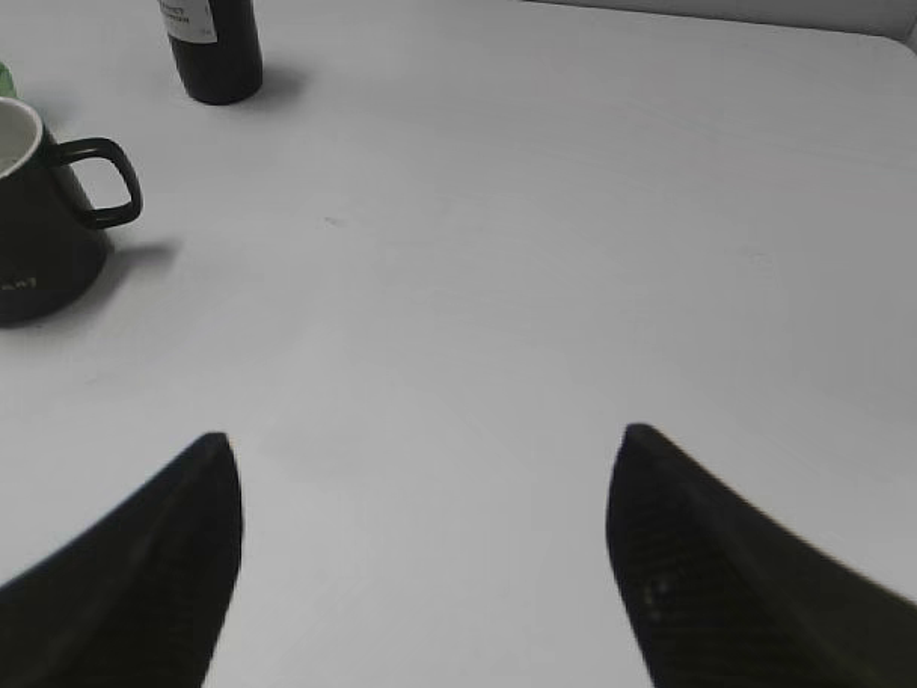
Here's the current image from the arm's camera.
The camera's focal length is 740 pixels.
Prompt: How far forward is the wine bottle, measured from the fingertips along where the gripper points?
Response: 42.6 centimetres

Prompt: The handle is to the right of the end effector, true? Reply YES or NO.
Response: NO

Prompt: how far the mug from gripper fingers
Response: 32.1 centimetres

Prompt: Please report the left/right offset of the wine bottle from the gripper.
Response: Left: 13.2 centimetres

